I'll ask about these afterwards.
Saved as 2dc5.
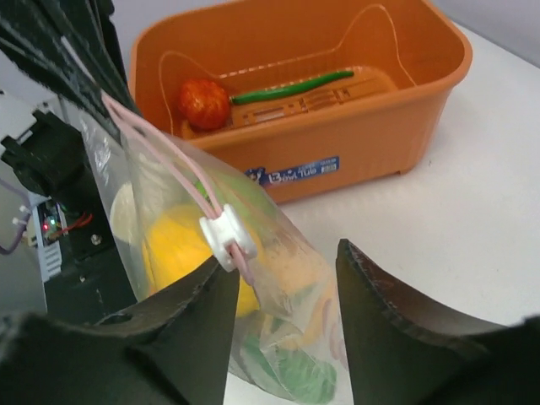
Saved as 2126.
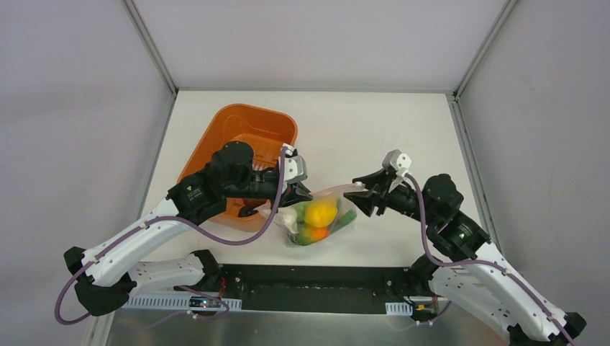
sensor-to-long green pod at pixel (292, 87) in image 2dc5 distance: 0.61 metres.
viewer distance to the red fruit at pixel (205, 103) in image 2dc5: 0.54 metres.
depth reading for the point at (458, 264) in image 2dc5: 0.42 metres.
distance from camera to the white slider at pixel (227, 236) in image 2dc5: 0.13 metres.
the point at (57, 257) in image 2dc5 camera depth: 0.52 metres.
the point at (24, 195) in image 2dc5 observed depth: 0.60 metres.
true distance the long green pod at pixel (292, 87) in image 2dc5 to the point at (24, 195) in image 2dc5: 0.47 metres.
